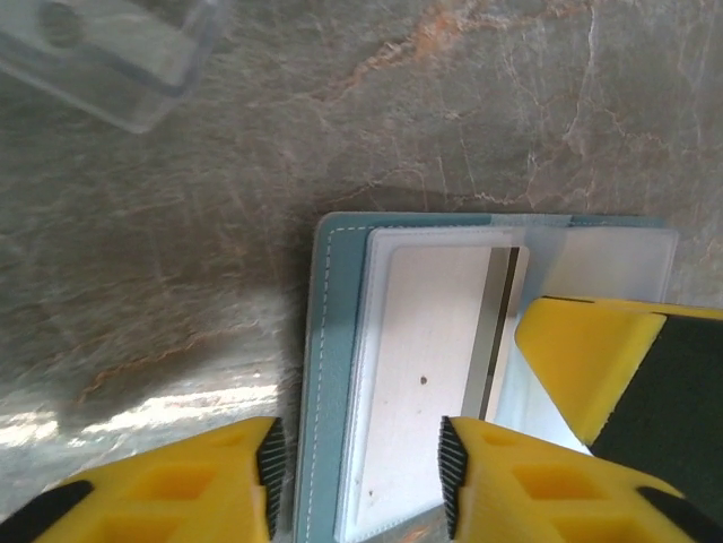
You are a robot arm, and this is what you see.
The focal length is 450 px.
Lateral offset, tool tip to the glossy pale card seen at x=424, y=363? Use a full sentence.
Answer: With respect to the gripper tips, the lateral displacement of the glossy pale card seen at x=424, y=363 is 1.8 centimetres right.
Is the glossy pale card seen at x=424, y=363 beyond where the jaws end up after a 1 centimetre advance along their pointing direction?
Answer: yes
